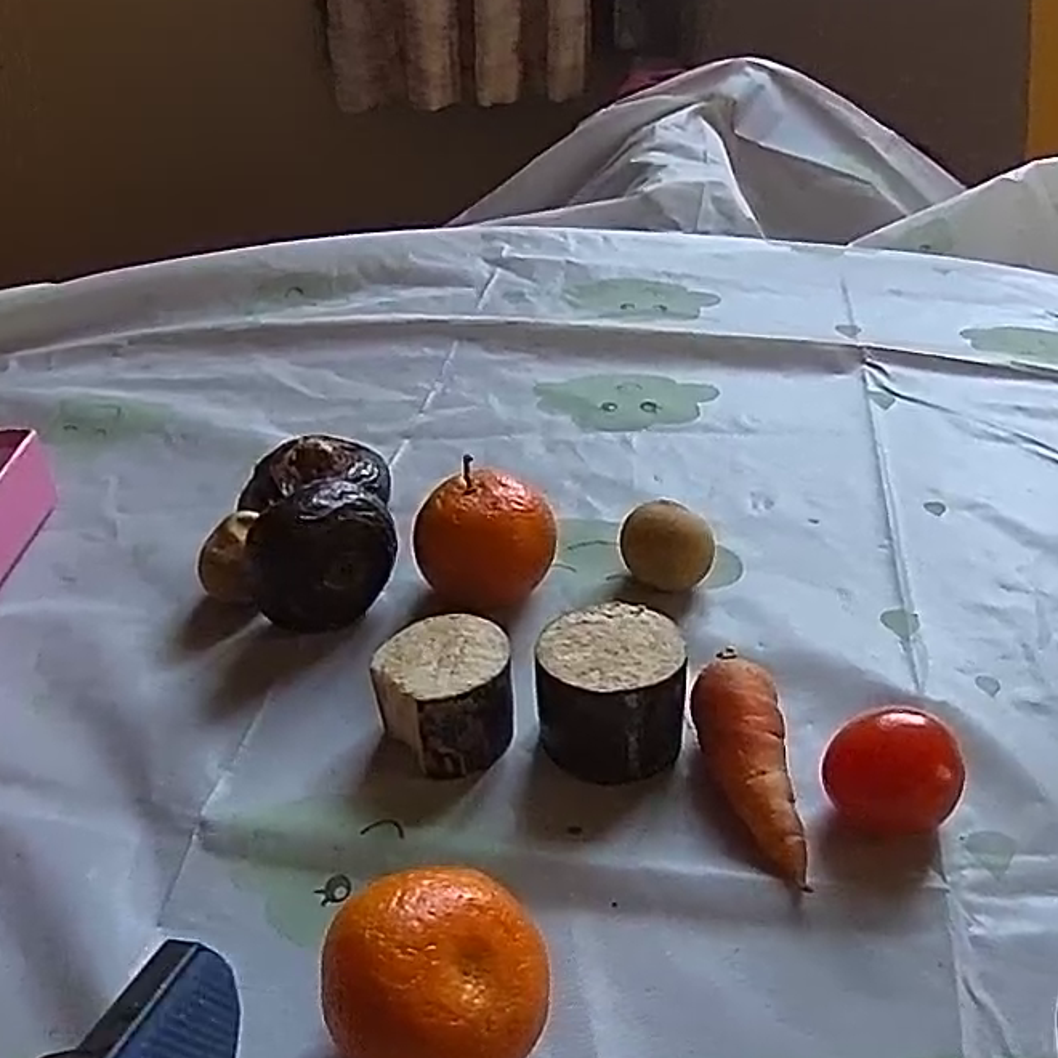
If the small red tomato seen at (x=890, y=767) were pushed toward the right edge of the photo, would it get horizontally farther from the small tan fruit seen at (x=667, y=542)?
yes
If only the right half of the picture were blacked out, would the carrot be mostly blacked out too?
yes
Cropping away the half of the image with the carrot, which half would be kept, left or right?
left
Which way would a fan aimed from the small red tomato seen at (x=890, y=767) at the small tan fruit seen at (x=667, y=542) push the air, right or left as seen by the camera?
left
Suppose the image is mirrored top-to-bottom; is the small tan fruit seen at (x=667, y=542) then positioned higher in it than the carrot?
no
